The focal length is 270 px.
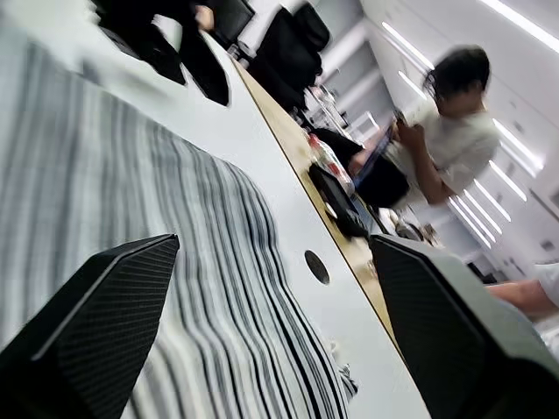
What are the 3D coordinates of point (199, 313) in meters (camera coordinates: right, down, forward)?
(-0.049, 0.063, 0.157)

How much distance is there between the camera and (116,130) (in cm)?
21.0

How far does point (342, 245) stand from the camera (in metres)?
0.500

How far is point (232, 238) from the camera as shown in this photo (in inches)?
9.08

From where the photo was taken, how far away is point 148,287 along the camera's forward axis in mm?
81

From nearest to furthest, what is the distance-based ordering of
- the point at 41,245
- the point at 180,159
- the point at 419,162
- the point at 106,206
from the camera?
1. the point at 41,245
2. the point at 106,206
3. the point at 180,159
4. the point at 419,162

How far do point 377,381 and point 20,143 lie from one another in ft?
1.203

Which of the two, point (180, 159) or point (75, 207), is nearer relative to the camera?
point (75, 207)

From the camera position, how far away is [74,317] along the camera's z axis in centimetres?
5.3

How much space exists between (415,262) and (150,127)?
24.7 centimetres

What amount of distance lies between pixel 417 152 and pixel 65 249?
52.74 inches

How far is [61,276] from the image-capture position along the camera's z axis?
11.8 cm

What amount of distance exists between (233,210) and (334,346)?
0.558 feet

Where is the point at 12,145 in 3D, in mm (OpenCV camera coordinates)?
(-140, -34, 139)

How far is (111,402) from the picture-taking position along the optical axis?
6.3 cm

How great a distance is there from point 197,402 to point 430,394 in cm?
10.7

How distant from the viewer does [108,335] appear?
0.204ft

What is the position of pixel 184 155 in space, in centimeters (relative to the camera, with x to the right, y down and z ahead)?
(-8.9, -5.0, 25.4)

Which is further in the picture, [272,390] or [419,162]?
[419,162]

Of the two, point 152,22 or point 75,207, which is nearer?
point 75,207

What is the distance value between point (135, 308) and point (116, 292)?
0.037 feet

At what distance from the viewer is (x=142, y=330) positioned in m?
0.078

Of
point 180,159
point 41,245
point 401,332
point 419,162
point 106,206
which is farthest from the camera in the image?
point 419,162
